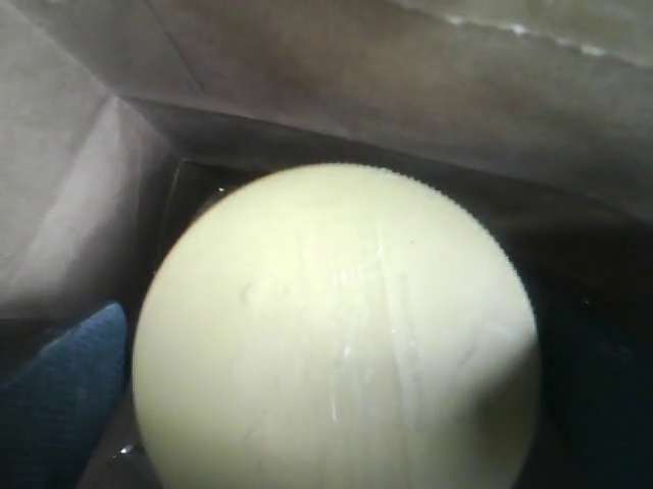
If I drew a straight line from the point at 340,367 to the yellow-lidded jar at 337,337, how long would it be? Reply in plain English.
Answer: Between the point at 340,367 and the yellow-lidded jar at 337,337, the distance is 0.4 cm.
From the viewpoint of this shot, is the point at 368,351 under 10 cm away? Yes or no?
Answer: Yes
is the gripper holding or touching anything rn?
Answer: The pale yellow round lid is between the fingers, but I can't tell if they're actually touching it.
Given the yellow-lidded jar at 337,337 and the point at 183,98, return the one closer to the camera. Reply in plain English.
Answer: Between the yellow-lidded jar at 337,337 and the point at 183,98, the one more in the foreground is the yellow-lidded jar at 337,337.
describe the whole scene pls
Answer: A round, pale yellow lid with a finely ridged edge and some scuffs fills the middle of the view. It sits inside what looks like a brown paper bag, with dark gripper fingers at the left and right edges. The area around the lid is in deep shadow.
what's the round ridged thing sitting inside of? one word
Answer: Bag
